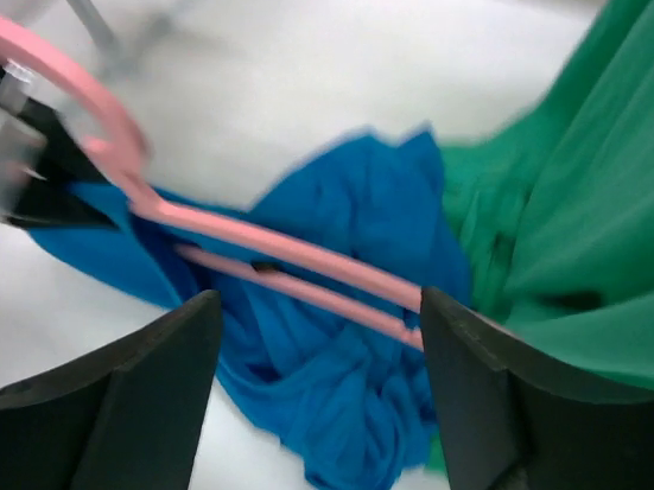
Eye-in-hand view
Question: What depth would a depth sensor at the camera report for point (221, 146)? (in mm) Just the number.
Answer: 537

Question: What depth would a depth sensor at the camera report for the t-shirt at (347, 424)? (in mm) Just the number.
Answer: 357

Question: What depth would a depth sensor at the camera report for point (310, 342)? (in mm) Just the number.
Answer: 369

Question: What depth would a depth sensor at the camera report for point (145, 381)? (in mm) Just the number.
Answer: 92

Question: What depth would a depth sensor at the camera report for point (169, 148)? (in mm) Just the number.
Answer: 548

